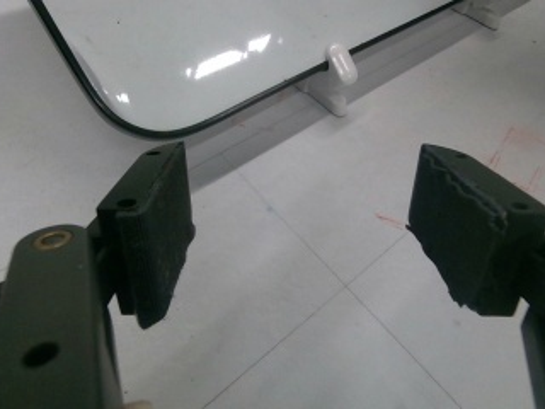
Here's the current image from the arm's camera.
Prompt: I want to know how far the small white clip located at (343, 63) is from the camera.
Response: Maybe 191 millimeters.

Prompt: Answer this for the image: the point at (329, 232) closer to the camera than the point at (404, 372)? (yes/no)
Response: No.

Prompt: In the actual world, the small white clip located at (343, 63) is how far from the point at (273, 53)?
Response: Best guess: 38 millimeters.

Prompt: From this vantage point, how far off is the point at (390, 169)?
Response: 195 millimeters, roughly.

